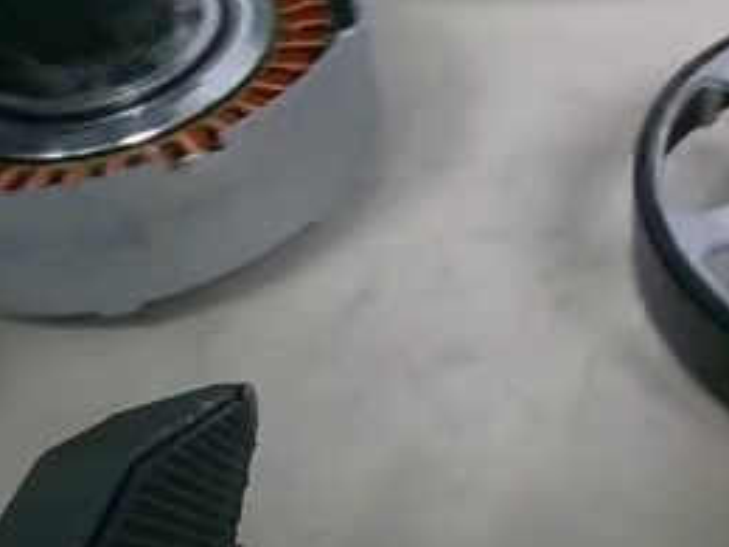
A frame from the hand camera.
Prompt: distance from camera to the point at (671, 366)? Roughly is fine. Reply in plain English.
Response: Close to 153 millimetres.

Prompt: distance from camera to the point at (74, 54)? Roughly is fine. Reply in plain English.
Response: Close to 164 millimetres.

Prompt: distance from camera to the point at (393, 208)? Roughly is fine. Reply in plain English.
Response: Close to 183 millimetres.

